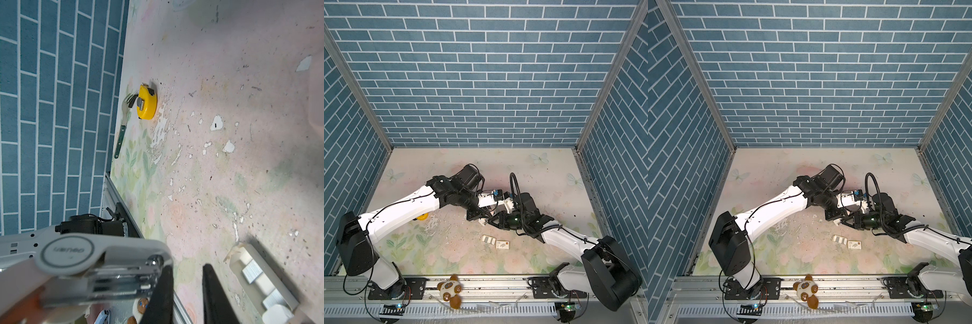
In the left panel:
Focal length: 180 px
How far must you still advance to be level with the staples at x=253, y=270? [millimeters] 50 millimeters or so.
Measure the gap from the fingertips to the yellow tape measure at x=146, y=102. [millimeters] About 316 millimeters.
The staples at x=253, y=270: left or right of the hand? Hmm, right.
